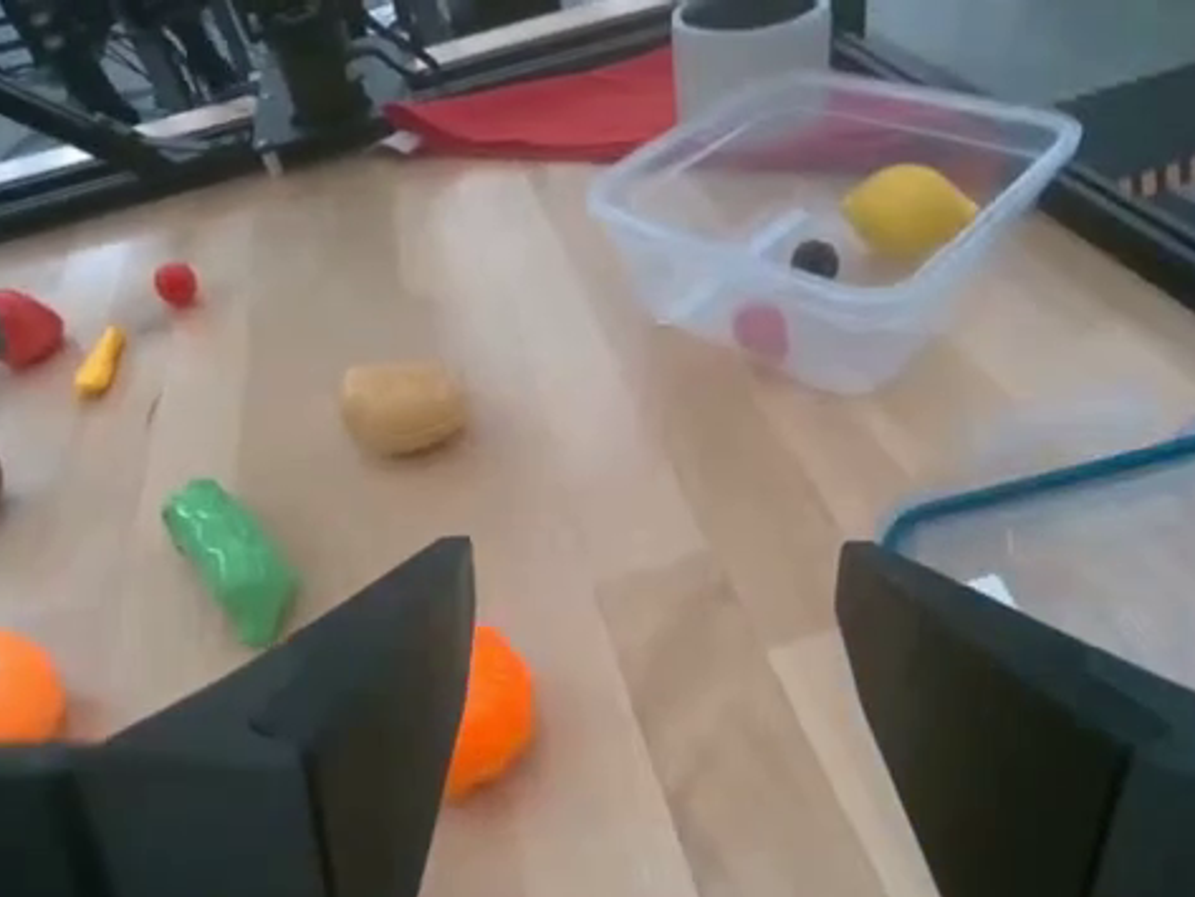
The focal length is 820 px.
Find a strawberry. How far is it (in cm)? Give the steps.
Position in the image: (11, 324)
Endpoints: (0, 360), (27, 294)
Span in the image = √((27 - 0)² + (360 - 294)²) = 71 px
True span ≈ 4.1 cm
Distance from the camera = focal length × true span / span in the image = 820 × 4.1 / 71 = 47.4 cm
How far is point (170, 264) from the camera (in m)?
0.507
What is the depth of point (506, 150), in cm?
58.3
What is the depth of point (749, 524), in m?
0.316
